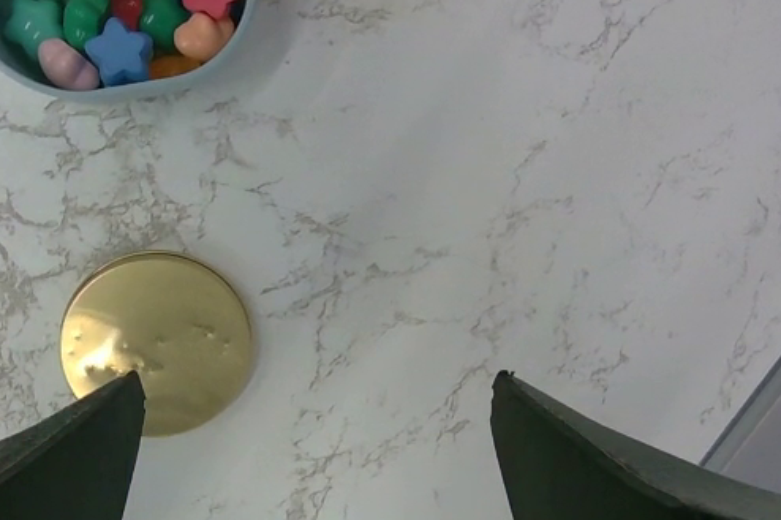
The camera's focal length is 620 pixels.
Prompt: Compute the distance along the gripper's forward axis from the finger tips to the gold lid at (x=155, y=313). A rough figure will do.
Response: approx. 0.09 meters

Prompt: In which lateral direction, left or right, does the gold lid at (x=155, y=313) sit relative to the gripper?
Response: left

